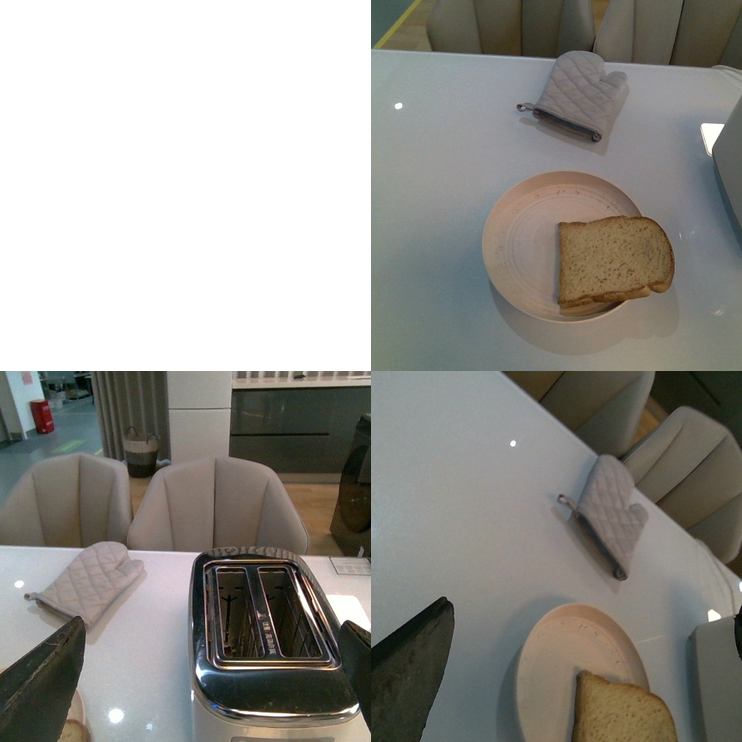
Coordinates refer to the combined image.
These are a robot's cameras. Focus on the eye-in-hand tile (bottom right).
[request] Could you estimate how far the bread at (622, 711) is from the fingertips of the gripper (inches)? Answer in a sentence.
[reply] The gap between the jaw tips and the bread at (622, 711) is about 14.2 inches.
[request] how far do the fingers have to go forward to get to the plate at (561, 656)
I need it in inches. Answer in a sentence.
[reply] Along the tool axis, the plate at (561, 656) sits beyond the tool tip by 8.6 inches.
